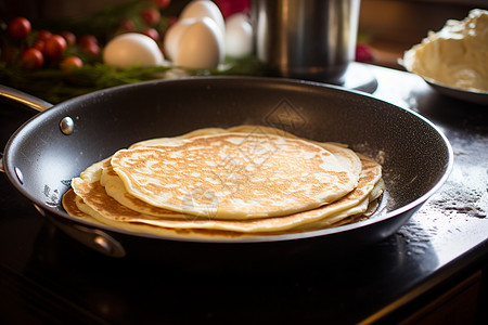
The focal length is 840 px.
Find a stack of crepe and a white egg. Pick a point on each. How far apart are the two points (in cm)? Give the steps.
Stack of crepe: pixel (228, 184), depth ~ 54.1 cm
White egg: pixel (132, 51), depth ~ 76.4 cm
Offset across the image ~ 14.7 cm
Depth offset = 76.4 - 54.1 = 22.3 cm
Straight-line distance = sqrt(offset across the image**2 + depth offset**2) = sqrt(14.7**2 + 22.3**2) = 26.7 cm
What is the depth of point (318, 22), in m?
0.744
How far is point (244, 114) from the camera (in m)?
0.655
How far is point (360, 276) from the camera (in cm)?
46.6
